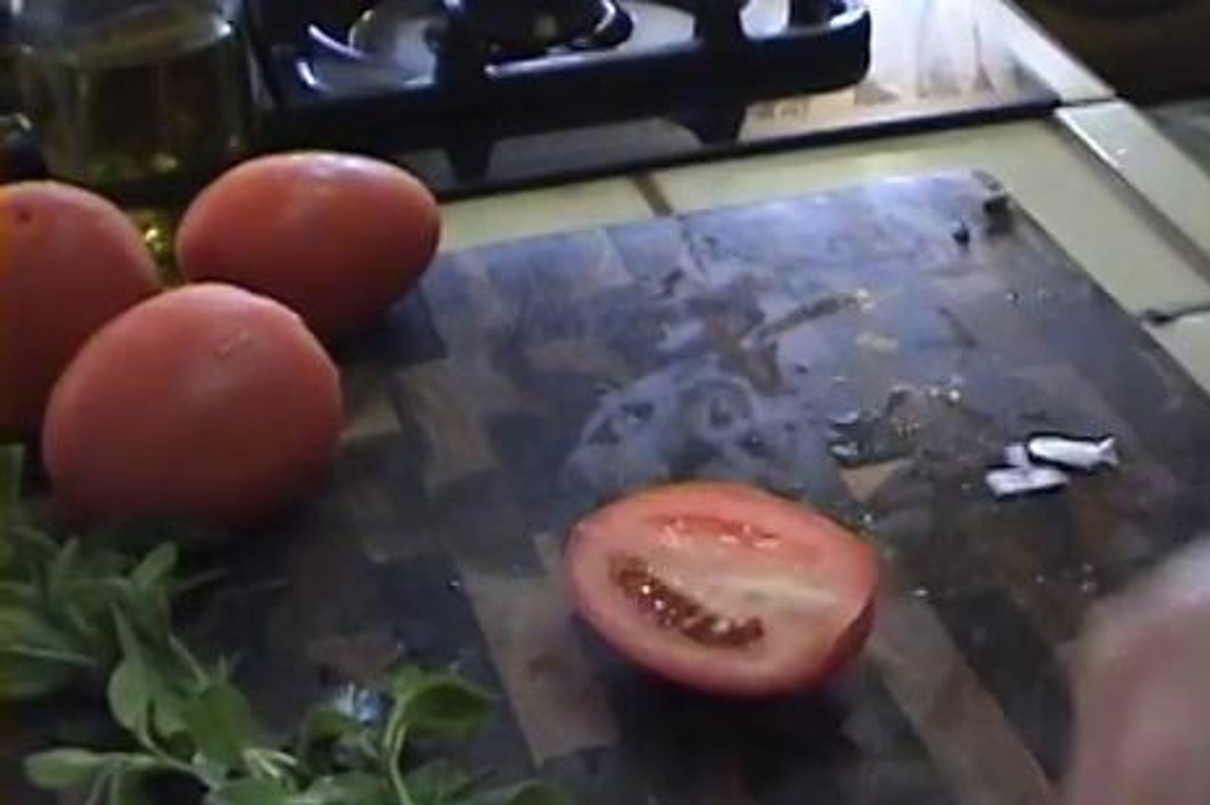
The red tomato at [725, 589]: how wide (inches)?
1.8
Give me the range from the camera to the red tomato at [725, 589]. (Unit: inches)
36.3
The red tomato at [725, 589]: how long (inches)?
2.7
